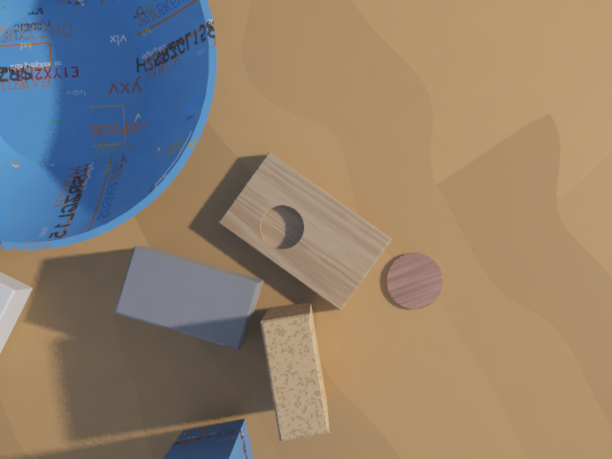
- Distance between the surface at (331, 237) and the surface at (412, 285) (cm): 4.2
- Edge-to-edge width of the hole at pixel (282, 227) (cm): 1.9
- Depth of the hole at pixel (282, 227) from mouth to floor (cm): 0.5
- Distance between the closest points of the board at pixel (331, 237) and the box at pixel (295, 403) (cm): 0.5
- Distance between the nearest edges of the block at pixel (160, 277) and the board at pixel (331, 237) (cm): 0.9
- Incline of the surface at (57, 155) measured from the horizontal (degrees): 0
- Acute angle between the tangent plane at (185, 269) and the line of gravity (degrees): 89
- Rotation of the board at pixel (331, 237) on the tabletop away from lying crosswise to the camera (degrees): 36
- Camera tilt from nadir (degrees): 2
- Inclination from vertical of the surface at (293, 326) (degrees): 90
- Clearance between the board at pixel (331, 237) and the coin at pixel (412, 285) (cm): 0.7
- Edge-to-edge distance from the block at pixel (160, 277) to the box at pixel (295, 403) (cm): 0.6
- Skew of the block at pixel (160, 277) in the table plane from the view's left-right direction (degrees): 16
